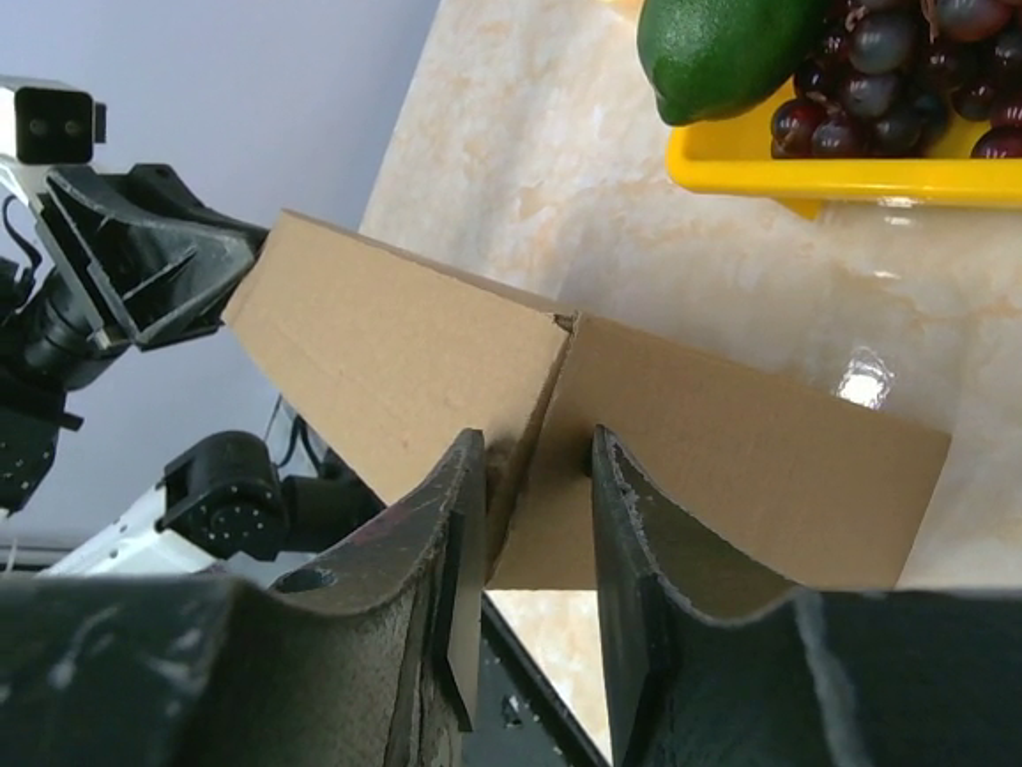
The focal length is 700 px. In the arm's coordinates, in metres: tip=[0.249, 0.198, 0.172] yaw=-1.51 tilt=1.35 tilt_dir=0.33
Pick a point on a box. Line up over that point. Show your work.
Box: at (398, 350)
Where the gripper would land: (548, 446)
Error right in the picture ≈ -0.054 m
Error up in the picture ≈ 0.034 m
Picture right, in the arm's axes = (cos(yaw), sin(yaw)) = (cos(-1.51), sin(-1.51)) = (0.061, -0.998)
Picture up, in the arm's axes = (-sin(yaw), cos(yaw)) = (0.998, 0.061)
Move = error right * picture right + error up * picture up = -0.054 * (0.061, -0.998) + 0.034 * (0.998, 0.061) = (0.031, 0.056) m
Goal = tip + move = (0.249, 0.198) + (0.031, 0.056) = (0.280, 0.254) m
Distance to move = sqrt(0.031^2 + 0.056^2) = 0.064 m
Lined up before moving (within 0.02 m)? 0.064 >= 0.02, so no
